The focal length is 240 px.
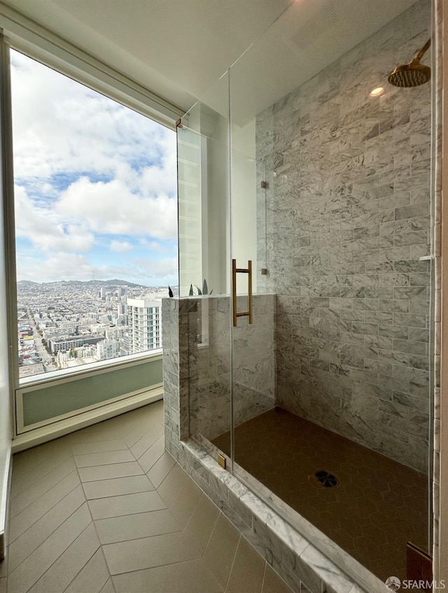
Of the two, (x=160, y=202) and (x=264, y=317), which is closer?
(x=264, y=317)

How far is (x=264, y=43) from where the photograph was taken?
161 cm

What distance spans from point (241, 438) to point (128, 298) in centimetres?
177

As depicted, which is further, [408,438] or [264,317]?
[264,317]

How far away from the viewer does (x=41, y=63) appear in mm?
1952

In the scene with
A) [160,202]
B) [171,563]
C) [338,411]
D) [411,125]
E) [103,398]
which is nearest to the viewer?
[171,563]

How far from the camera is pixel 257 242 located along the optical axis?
2.05 m

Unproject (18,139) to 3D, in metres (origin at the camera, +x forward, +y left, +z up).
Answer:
(1.86, 1.57, 1.20)

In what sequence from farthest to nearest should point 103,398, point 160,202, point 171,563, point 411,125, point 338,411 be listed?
point 160,202
point 103,398
point 338,411
point 411,125
point 171,563

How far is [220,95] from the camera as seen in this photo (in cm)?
186

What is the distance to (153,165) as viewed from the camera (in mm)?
2664

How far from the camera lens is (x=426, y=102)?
1239mm

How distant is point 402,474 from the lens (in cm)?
135

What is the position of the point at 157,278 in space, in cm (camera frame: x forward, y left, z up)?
(281, 77, 21)

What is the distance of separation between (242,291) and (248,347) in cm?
45

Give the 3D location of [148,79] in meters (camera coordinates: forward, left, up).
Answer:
(2.36, 0.73, 2.10)

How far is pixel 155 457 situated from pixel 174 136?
10.4 ft

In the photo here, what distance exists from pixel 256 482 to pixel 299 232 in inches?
69.0

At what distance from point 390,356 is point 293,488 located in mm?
983

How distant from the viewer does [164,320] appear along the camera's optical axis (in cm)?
179

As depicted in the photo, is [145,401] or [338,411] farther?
[145,401]

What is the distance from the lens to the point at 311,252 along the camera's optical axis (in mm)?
1968

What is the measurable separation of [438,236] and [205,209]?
1.69 metres
